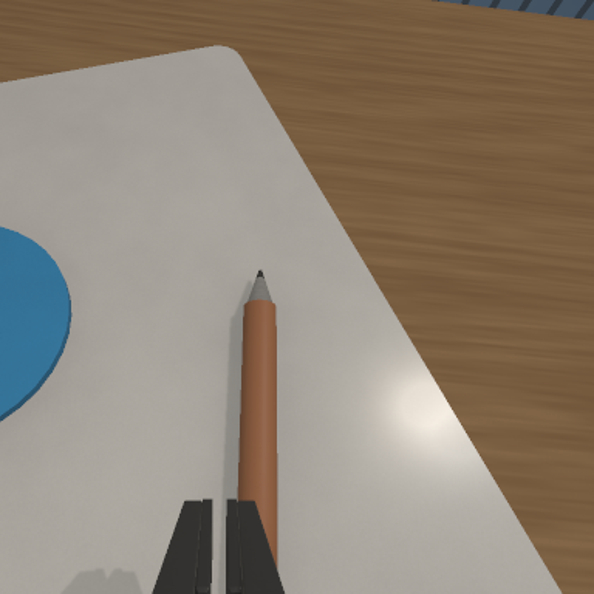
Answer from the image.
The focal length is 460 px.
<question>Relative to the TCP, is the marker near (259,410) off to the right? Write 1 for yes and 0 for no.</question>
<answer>1</answer>
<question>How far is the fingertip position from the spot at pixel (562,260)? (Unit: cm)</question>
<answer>My estimate: 19.1 centimetres.</answer>
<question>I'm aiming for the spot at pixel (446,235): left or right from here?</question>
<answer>Right, as far as I can tell.</answer>
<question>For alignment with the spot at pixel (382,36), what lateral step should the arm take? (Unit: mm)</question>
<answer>Close to 96 millimetres right.</answer>
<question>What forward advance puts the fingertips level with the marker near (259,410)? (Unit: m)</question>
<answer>Roughly 0.047 metres ahead of the tips.</answer>
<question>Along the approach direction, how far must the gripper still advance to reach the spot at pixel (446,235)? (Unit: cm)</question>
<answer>Around 10.5 centimetres to go.</answer>
